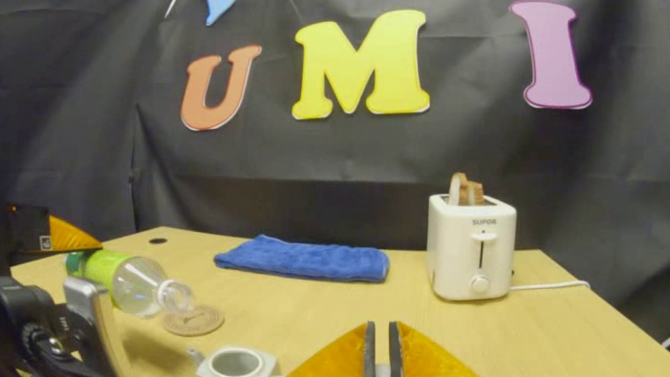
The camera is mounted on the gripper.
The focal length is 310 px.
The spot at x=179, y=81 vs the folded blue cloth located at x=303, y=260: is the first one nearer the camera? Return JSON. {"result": false}
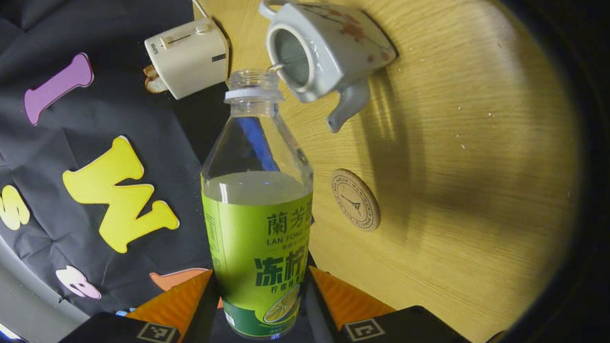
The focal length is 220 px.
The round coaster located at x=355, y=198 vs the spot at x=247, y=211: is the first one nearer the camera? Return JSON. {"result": false}
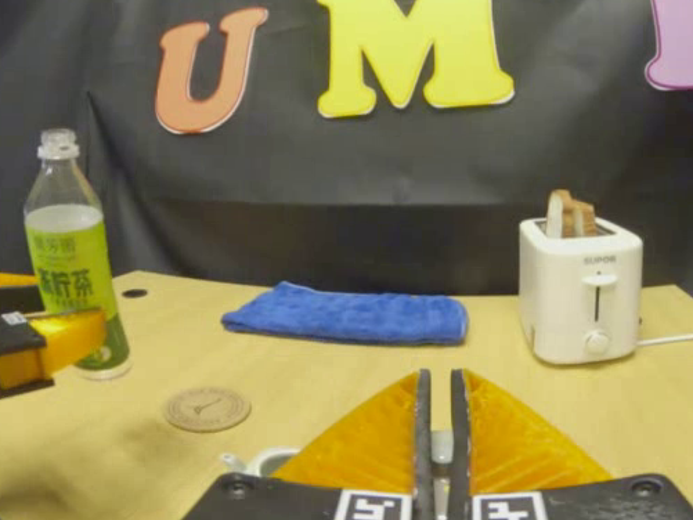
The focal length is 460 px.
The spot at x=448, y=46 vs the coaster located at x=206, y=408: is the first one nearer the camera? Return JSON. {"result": false}
